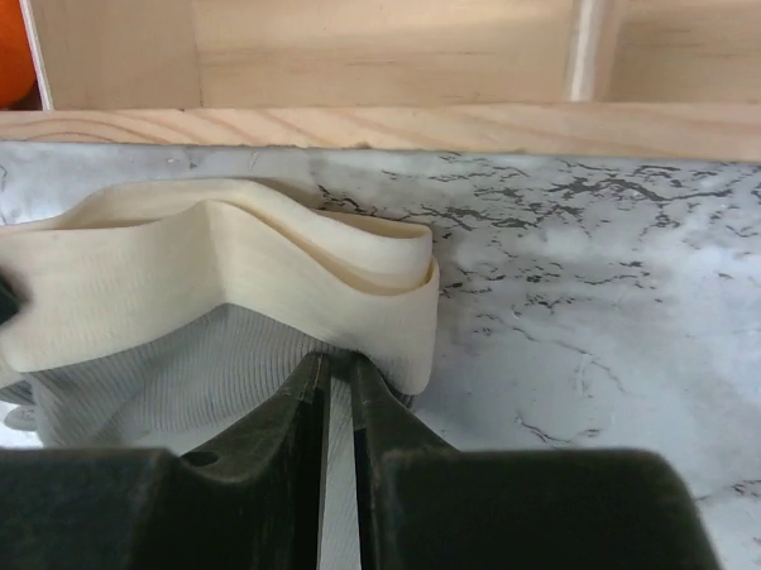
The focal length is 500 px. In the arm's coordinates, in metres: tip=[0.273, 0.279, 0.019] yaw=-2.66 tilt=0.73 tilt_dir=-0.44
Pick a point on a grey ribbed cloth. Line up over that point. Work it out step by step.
Grey ribbed cloth: pixel (170, 392)
Going straight down, the gripper lands at: (341, 366)
Error right in the picture ≈ -0.053 m
Error up in the picture ≈ -0.012 m
Picture right, in the arm's axes = (cos(yaw), sin(yaw)) = (cos(-2.66), sin(-2.66)) = (-0.886, -0.463)
Picture up, in the arm's axes = (-sin(yaw), cos(yaw)) = (0.463, -0.886)
Move = error right · picture right + error up · picture up = -0.053 · (-0.886, -0.463) + (-0.012) · (0.463, -0.886) = (0.041, 0.035) m
Target = tip + move = (0.273, 0.279) + (0.041, 0.035) = (0.314, 0.314) m
Distance to move = √(0.041² + 0.035²) = 0.054 m
Lined up before moving (within 0.02 m)? 0.054 ≥ 0.02, so no
